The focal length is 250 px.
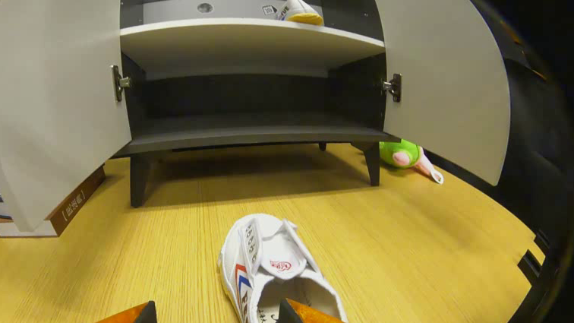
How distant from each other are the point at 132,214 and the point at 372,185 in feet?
1.380

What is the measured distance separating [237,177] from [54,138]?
0.336 meters

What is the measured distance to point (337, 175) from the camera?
48.1cm

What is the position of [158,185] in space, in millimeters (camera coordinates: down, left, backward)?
(45, 229, -389)

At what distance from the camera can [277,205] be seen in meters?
0.351

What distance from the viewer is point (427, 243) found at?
0.948 ft

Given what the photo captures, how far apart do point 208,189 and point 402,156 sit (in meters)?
0.405

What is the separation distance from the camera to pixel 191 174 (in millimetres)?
445

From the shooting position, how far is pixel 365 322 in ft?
0.555

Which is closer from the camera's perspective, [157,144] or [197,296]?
[197,296]

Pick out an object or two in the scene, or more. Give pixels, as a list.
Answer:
- white shoe (269, 292)
- wooden floor (166, 253)

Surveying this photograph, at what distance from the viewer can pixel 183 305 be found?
168 millimetres

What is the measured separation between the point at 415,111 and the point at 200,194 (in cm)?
38.3

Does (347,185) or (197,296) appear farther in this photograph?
(347,185)

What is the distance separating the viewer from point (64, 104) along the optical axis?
133 mm

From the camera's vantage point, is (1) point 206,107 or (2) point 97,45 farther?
(1) point 206,107

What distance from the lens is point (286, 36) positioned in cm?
33.7

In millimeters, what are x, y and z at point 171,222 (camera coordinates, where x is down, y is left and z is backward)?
(90, 153, -287)
